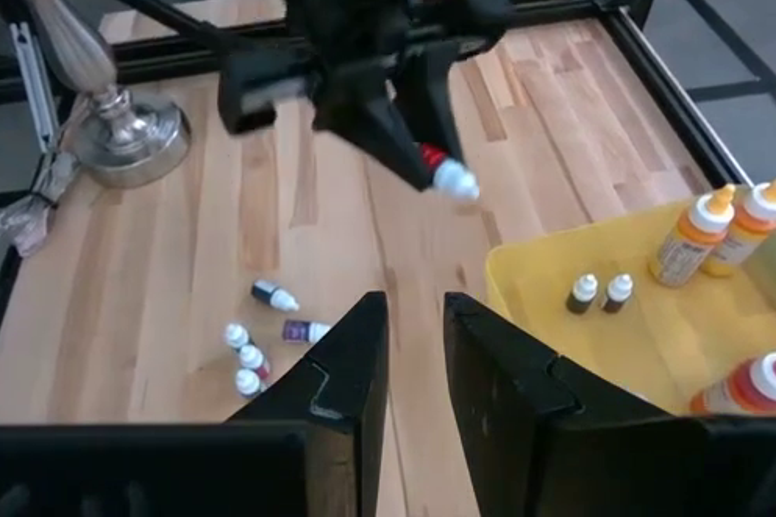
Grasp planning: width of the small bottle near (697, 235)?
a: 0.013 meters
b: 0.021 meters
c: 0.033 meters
c

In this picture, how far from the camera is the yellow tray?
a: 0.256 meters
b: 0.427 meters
b

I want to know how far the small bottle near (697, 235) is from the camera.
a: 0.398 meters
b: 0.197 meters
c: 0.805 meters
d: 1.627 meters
a

